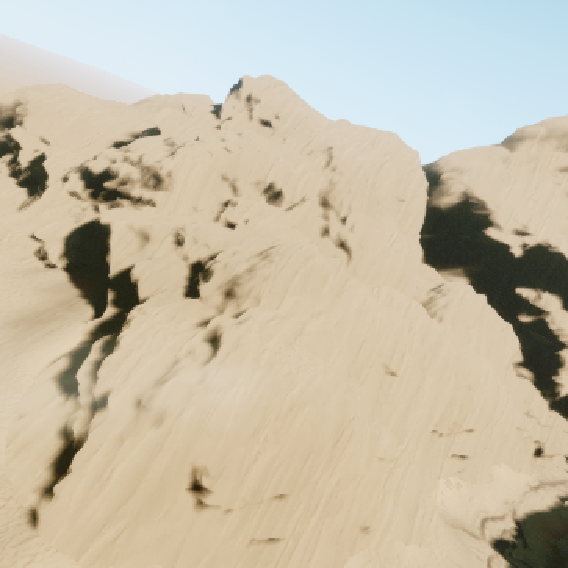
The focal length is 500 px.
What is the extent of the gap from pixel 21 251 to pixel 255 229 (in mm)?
23282

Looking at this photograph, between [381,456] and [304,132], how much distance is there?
3942 centimetres

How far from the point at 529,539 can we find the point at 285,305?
3098 centimetres

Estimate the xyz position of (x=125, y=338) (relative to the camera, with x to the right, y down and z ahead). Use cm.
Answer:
(-975, 329, 3088)

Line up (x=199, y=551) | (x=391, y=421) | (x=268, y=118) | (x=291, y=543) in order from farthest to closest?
1. (x=268, y=118)
2. (x=391, y=421)
3. (x=291, y=543)
4. (x=199, y=551)

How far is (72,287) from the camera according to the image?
43.9m

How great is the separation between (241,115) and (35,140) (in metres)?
27.3

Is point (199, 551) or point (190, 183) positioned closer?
point (199, 551)

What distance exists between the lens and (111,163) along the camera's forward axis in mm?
53595

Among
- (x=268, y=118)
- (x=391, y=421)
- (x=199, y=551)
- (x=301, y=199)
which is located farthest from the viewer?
(x=268, y=118)

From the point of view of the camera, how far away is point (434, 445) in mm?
46421

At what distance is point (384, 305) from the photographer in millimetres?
45362

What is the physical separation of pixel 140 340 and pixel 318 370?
11058mm

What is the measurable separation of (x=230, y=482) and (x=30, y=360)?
16.1 m

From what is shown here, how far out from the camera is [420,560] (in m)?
36.5

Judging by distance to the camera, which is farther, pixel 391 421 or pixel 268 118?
pixel 268 118

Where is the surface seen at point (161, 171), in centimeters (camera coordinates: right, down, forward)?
(-1218, -1131, 4904)

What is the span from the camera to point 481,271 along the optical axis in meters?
66.9

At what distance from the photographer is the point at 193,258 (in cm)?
4094

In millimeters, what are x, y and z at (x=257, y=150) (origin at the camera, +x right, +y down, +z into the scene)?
(-2816, -14008, 51552)

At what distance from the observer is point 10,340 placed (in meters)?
34.3

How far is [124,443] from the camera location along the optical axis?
25.7 metres

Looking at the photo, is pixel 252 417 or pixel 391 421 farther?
pixel 391 421
